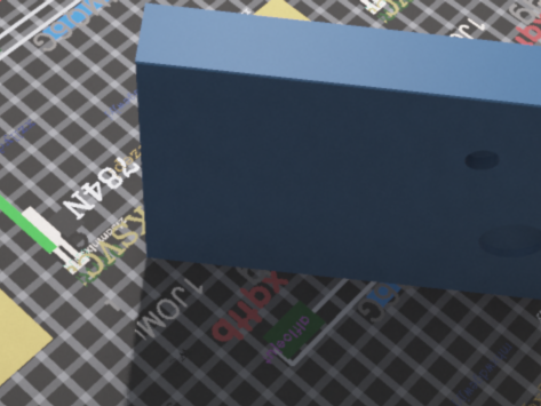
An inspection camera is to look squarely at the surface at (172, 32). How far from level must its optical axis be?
about 90°
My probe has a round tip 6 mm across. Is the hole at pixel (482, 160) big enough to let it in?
yep
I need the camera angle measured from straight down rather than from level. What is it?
about 31°
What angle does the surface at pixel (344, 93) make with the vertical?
about 0°
